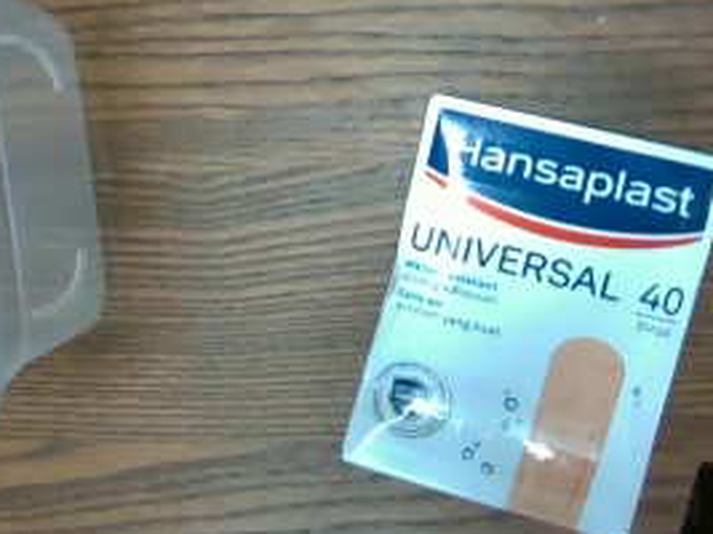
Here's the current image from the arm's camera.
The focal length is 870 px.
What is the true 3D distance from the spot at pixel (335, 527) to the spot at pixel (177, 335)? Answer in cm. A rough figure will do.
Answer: 8 cm
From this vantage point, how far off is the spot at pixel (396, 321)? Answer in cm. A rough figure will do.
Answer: 24 cm
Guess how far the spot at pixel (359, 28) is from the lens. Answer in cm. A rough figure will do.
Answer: 27 cm
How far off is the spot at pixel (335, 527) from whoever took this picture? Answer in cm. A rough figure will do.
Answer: 29 cm
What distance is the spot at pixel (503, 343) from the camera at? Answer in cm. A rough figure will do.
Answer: 24 cm
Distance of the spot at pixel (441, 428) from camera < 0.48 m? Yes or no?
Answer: Yes
